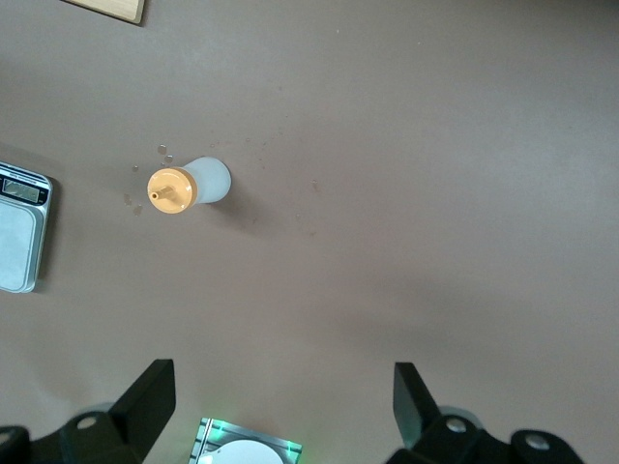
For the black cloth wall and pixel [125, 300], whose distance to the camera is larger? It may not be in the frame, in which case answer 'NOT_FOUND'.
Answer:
NOT_FOUND
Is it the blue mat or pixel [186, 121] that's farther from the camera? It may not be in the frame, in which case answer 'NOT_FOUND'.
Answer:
NOT_FOUND
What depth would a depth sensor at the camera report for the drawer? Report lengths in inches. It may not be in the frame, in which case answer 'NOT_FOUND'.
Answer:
NOT_FOUND
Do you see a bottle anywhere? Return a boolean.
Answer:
True
